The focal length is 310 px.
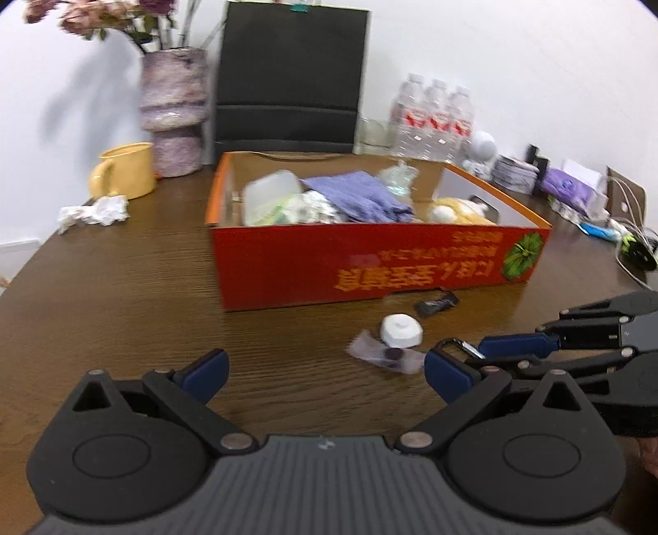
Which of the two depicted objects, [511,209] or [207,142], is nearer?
[511,209]

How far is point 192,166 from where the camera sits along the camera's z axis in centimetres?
51.1

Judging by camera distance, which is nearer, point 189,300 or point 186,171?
point 189,300

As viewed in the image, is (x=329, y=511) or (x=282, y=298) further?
(x=282, y=298)

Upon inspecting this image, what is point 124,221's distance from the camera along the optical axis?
0.34 meters

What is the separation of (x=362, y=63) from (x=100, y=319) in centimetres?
53.3

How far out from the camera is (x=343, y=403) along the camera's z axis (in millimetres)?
171

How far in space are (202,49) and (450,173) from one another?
477mm

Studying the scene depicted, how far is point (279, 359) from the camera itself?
0.635 feet

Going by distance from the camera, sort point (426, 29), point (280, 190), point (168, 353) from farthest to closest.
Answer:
point (426, 29), point (280, 190), point (168, 353)

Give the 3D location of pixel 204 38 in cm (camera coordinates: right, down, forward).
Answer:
(-24.6, -47.6, 44.2)

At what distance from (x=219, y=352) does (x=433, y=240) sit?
17.6cm

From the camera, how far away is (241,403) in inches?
6.43

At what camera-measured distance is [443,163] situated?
441 mm

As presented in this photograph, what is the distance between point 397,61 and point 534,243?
1.705 ft

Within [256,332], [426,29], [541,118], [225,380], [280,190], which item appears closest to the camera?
[225,380]

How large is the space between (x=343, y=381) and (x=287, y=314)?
0.235ft

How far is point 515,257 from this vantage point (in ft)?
0.89

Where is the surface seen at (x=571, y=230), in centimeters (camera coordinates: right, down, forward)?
(53.6, -10.1, 51.4)

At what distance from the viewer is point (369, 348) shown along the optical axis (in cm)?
20.2

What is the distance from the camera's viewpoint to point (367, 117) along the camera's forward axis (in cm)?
61.6

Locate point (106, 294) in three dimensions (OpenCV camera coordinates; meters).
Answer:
(-0.199, 0.016, 0.225)

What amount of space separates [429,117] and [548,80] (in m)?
0.49
